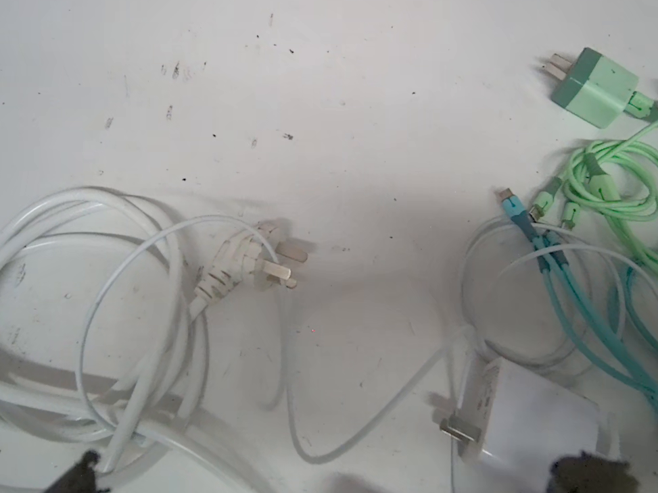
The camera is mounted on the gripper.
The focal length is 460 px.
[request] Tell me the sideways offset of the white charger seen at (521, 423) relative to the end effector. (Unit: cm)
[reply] right 9.9
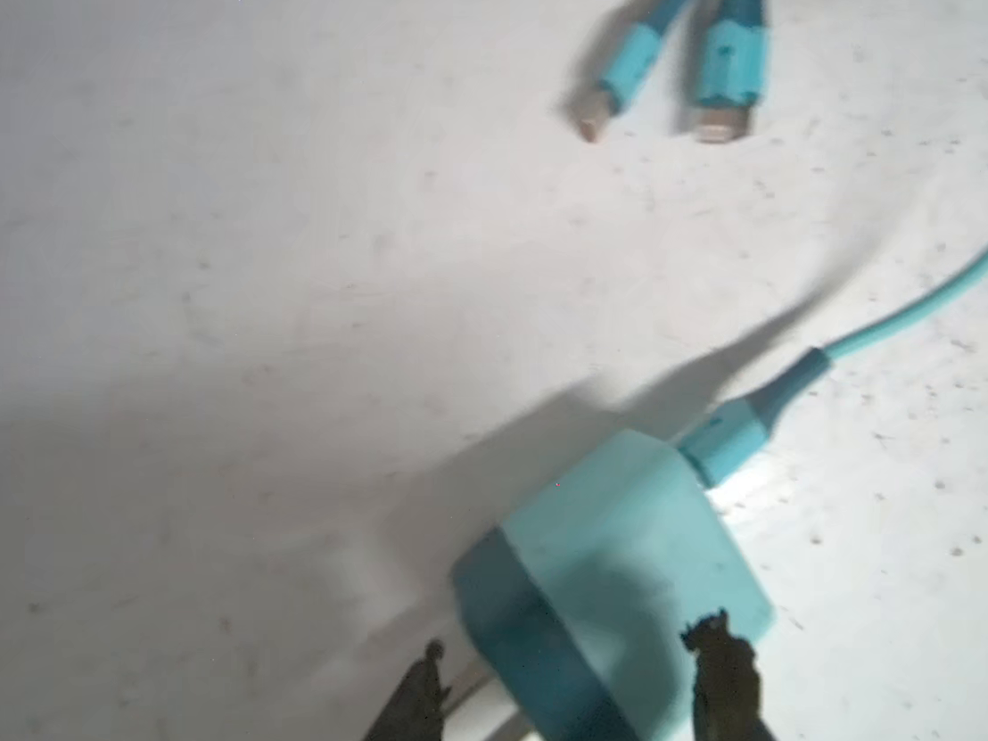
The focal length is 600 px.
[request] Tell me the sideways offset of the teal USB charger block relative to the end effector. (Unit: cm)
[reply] right 0.8
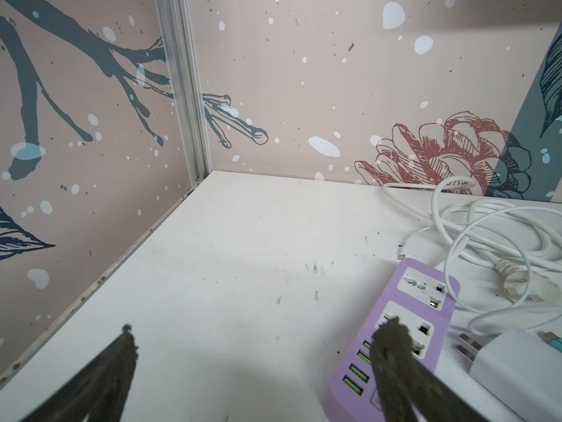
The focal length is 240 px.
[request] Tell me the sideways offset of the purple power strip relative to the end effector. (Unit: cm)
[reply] right 6.5
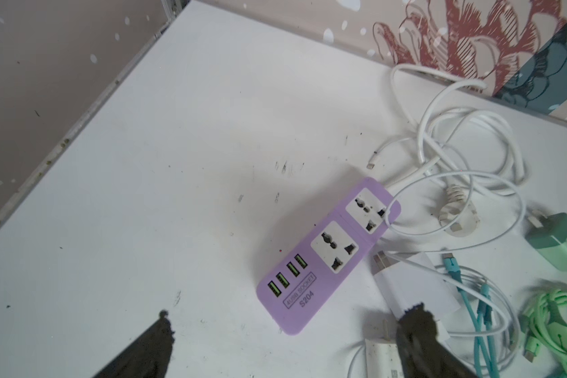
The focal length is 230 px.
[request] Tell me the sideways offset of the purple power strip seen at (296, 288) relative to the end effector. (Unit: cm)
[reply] right 1.3
